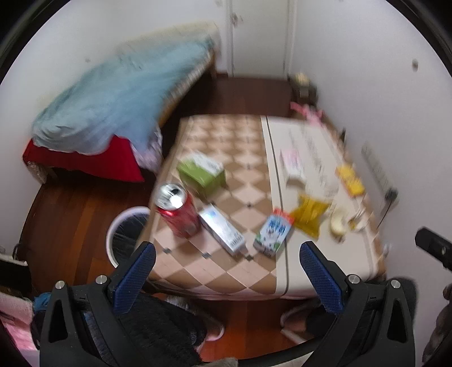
Not the length, the width: how wide is the red drink can located at (173, 201)? (in inches)
2.3

I need the actual distance from the blue quilt located at (120, 97) to the red drink can located at (173, 201), not the on-screen one. (in inches)
27.1

What distance separates the blue quilt located at (120, 97) from the camera? (in inches)
23.5

